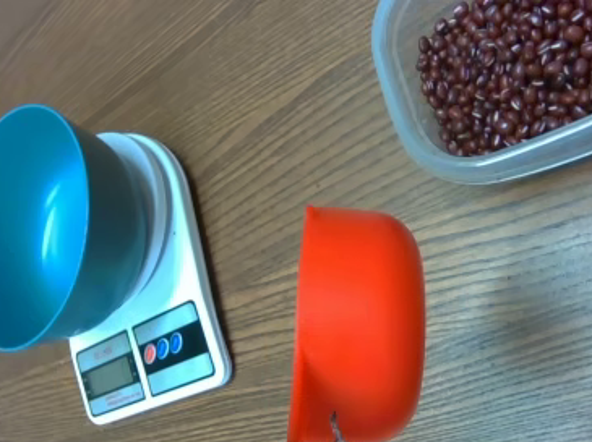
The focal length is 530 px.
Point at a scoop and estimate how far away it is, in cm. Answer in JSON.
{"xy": [357, 371], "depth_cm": 10.3}
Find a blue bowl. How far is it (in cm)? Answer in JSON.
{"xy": [51, 224], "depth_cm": 42.5}
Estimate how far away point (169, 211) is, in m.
0.386
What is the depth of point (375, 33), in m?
0.250
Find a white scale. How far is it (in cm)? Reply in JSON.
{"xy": [148, 358], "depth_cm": 39.5}
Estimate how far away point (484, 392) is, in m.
0.280
